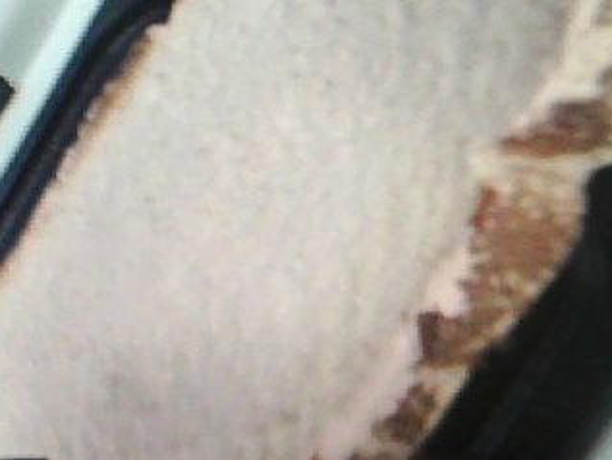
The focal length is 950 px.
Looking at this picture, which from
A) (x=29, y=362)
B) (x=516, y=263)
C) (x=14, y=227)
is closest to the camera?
(x=516, y=263)

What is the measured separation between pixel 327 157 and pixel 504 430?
4.9cm

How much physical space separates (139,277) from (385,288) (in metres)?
0.06

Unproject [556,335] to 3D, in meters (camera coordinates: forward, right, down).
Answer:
(0.145, 0.037, 0.016)

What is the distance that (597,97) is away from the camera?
0.11 meters

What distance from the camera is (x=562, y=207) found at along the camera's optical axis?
0.11 metres

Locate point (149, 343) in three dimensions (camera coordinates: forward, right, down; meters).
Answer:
(0.155, -0.026, 0.019)

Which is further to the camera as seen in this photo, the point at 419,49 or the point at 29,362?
the point at 29,362

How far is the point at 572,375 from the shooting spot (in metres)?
0.14

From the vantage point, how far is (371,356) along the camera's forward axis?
120 millimetres

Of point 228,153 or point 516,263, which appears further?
point 228,153

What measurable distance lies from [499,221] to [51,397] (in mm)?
95

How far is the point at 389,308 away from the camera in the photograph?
12.1 centimetres

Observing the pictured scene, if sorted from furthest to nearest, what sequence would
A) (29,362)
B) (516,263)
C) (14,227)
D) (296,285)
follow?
1. (14,227)
2. (29,362)
3. (296,285)
4. (516,263)

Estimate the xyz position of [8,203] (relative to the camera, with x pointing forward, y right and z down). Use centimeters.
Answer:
(20.3, -6.5, -0.6)

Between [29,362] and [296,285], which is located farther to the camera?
[29,362]

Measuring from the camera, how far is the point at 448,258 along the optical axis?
0.378 feet

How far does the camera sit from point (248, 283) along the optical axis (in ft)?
0.46

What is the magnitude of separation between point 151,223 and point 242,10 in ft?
0.13

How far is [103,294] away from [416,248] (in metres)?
0.07

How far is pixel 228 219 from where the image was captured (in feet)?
0.49

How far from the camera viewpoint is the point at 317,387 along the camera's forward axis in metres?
0.13

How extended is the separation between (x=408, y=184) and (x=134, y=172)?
0.06 meters
